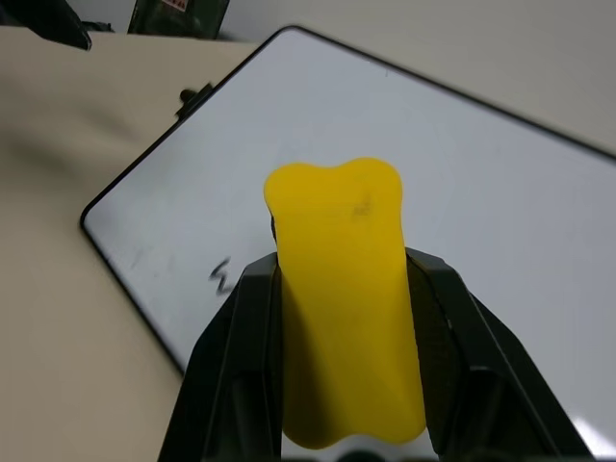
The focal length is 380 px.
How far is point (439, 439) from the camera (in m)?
0.07
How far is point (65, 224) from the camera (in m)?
0.21
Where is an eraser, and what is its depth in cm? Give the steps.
Location: (345, 298)
Opposite edges: (331, 167), (356, 433)
Apparent size = sqrt((356 - 331)^2 + (433 - 167)^2) = 267 px
Physical size ≈ 6.4 cm
Depth = focal length * physical size / apparent size = 380 * 6.4 / 267 = 9.1 cm
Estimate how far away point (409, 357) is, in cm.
8.4
